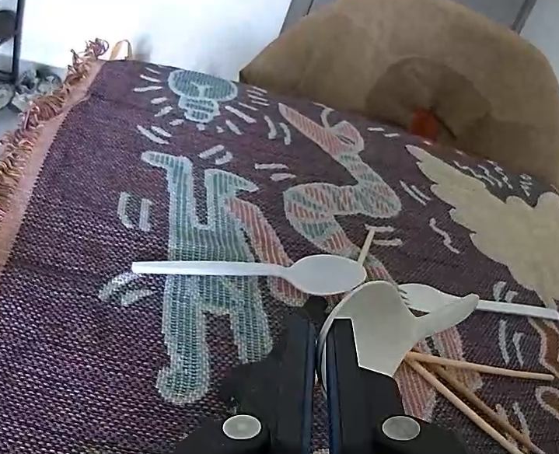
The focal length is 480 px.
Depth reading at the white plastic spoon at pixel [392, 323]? Around 18.1 cm
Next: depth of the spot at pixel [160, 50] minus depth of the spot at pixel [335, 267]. Around 137.3 cm
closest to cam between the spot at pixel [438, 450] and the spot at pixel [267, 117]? The spot at pixel [438, 450]
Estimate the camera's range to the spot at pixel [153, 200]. Around 34.4 cm
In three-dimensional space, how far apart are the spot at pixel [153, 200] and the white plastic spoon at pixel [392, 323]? Around 22.0 cm
